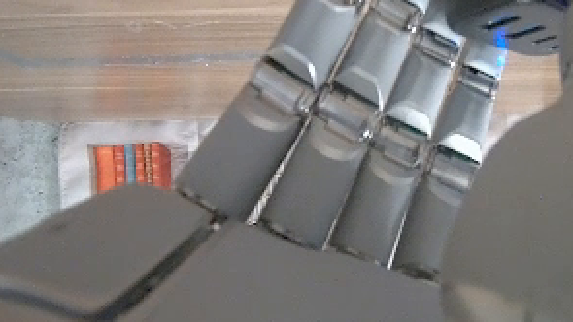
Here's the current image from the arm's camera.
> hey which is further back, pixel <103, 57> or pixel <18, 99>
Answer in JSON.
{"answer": "pixel <18, 99>"}
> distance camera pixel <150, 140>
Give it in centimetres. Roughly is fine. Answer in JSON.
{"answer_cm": 72}
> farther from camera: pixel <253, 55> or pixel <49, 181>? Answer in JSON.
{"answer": "pixel <49, 181>"}
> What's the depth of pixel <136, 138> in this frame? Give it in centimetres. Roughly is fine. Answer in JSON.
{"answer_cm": 73}
